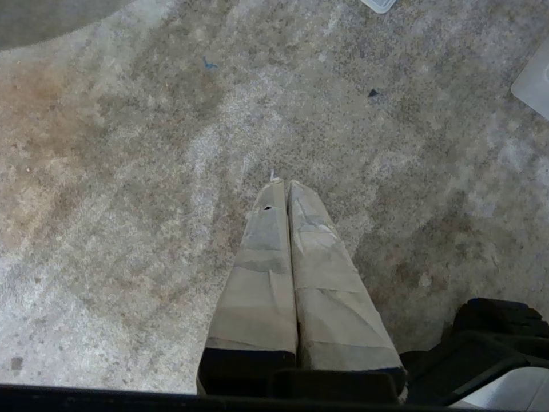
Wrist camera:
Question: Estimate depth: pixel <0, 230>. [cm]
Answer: 53.6 cm

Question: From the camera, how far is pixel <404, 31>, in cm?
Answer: 55.4 cm

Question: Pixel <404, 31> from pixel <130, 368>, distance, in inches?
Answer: 25.9 in

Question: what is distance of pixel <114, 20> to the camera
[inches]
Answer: 20.8 in

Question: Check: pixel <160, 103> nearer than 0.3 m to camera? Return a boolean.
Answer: False

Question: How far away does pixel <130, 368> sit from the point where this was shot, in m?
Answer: 0.559 m

